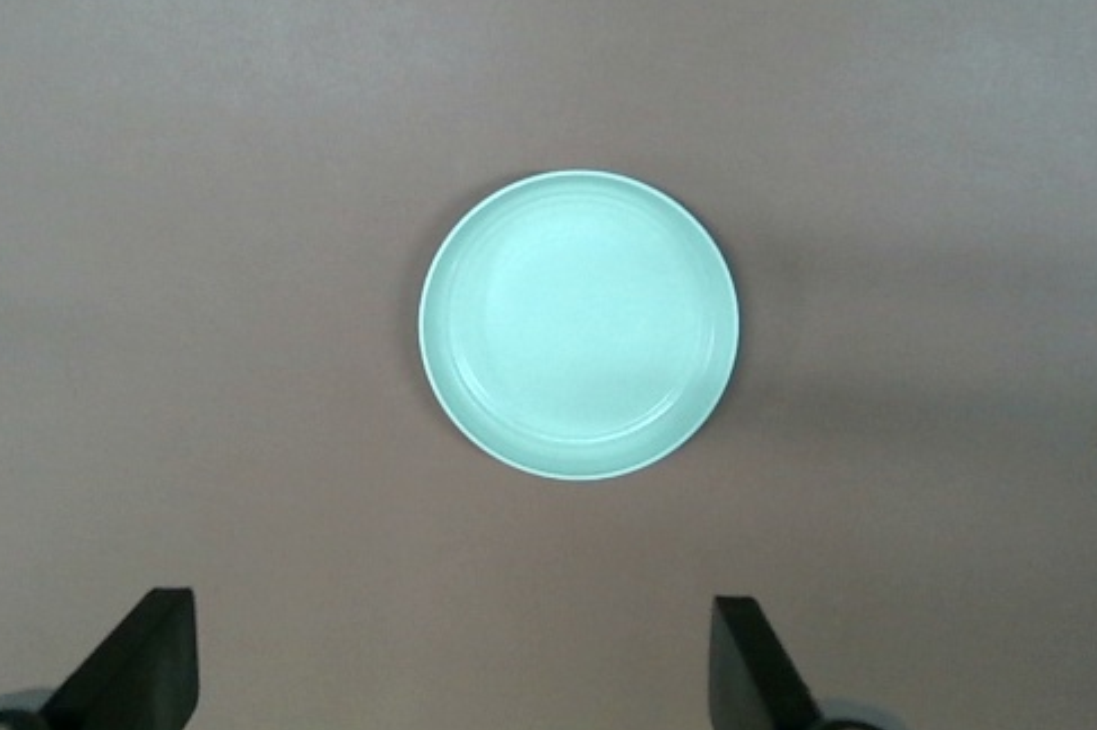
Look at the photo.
> how far away is the green plate near column 580, row 323 from the camera in this shot
Answer in centimeters. Return JSON.
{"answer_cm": 56.5}
> will need to grip the green plate near column 580, row 323, how wide is it
Answer in centimeters. Return JSON.
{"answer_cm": 20.0}
